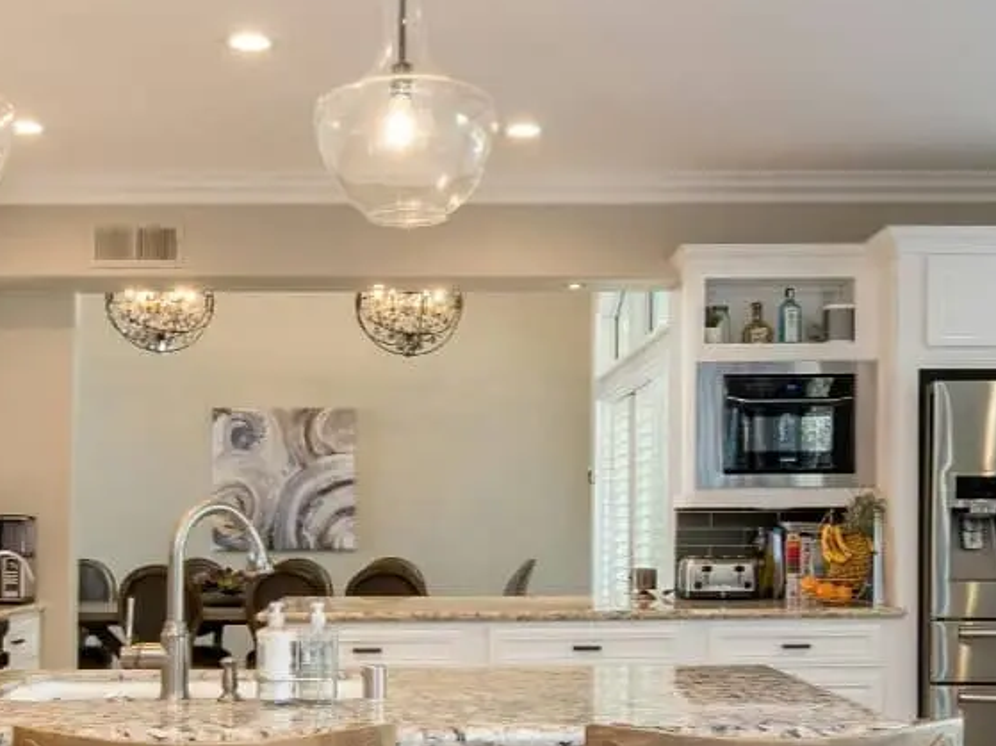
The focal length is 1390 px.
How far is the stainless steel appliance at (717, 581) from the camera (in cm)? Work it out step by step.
Opposite edges: (676, 578), (758, 578)
Physical size ≈ 34.3 cm
Apparent size = 758 − 676 = 82 px
Depth = focal length × physical size ÷ apparent size = 1390 × 34.3 ÷ 82 = 581.4 cm
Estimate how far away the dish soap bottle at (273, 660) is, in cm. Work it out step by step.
Opposite edges: (275, 603), (274, 704)
Physical size ≈ 18.0 cm
Apparent size = √((275 − 274)² + (704 − 603)²) = 101 px
Depth = focal length × physical size ÷ apparent size = 1390 × 18.0 ÷ 101 = 247.7 cm
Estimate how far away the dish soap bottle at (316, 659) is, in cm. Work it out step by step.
Opposite edges: (316, 602), (316, 704)
Physical size ≈ 18.1 cm
Apparent size = 704 − 602 = 102 px
Depth = focal length × physical size ÷ apparent size = 1390 × 18.1 ÷ 102 = 246.7 cm
